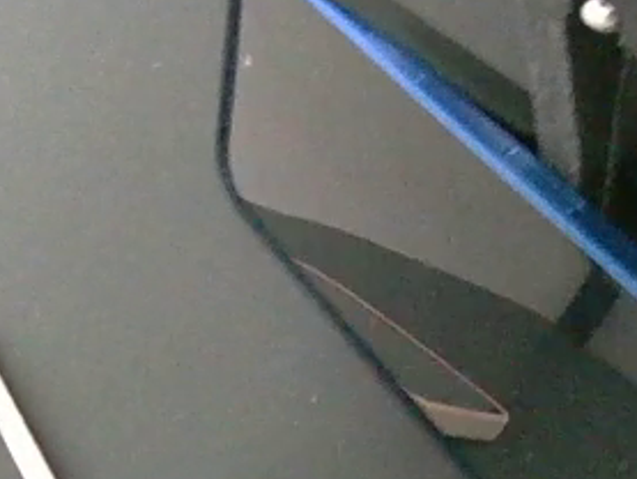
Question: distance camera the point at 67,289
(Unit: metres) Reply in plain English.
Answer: About 0.343 m.

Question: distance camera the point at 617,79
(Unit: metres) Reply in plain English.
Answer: About 0.141 m.

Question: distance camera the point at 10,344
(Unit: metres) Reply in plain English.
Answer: About 0.347 m.

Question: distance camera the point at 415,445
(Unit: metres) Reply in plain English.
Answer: About 0.236 m.

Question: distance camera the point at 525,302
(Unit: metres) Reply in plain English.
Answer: About 0.156 m.

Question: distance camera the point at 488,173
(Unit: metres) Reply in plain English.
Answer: About 0.154 m.

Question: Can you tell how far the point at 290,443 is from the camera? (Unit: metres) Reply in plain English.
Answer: Around 0.257 m.

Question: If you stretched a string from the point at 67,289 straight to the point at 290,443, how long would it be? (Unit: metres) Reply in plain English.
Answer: I'd say 0.128 m.

